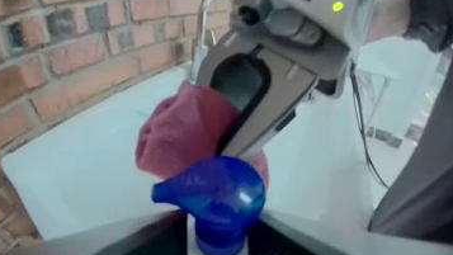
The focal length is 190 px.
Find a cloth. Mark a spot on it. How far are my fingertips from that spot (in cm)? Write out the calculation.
Where the fingertips would meet: at (226, 210), depth ≈ 11.0 cm
Cloth: at (183, 131), depth ≈ 12.1 cm
Ahead = object depth - fingertip depth = 12.1 - 11.0 = 1.1 cm
Right of the fingertips ≈ -2.7 cm
Down from the fingertips ≈ -4.8 cm
Total distance = sqrt(ahead^2 + right^2 + down^2) = sqrt(1.1^2 + (-2.7)^2 + (-4.8)^2) = 5.6 cm
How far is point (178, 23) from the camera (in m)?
0.499
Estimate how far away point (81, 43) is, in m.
0.296
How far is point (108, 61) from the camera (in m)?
0.358
